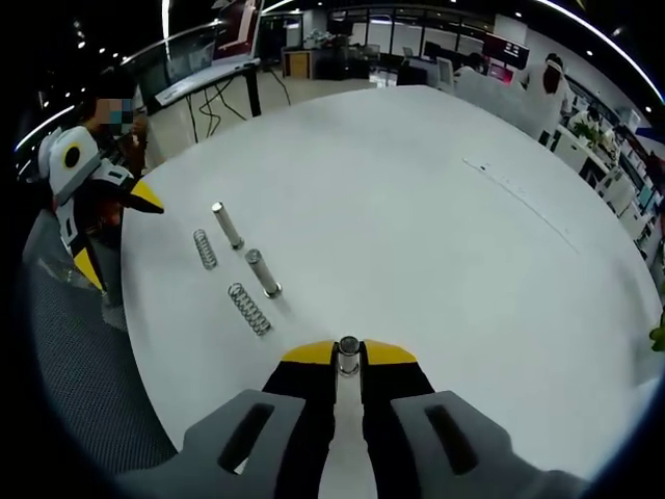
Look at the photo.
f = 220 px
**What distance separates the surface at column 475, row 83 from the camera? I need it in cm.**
It's 63.8 centimetres away.

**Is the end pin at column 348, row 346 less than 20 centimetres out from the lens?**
yes

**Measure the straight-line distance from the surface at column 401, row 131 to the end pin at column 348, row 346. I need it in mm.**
I'd say 433 millimetres.

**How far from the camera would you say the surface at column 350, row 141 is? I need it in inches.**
14.4 inches.

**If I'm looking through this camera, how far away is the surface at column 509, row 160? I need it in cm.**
Depth: 38.2 centimetres.

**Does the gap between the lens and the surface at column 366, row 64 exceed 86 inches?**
yes

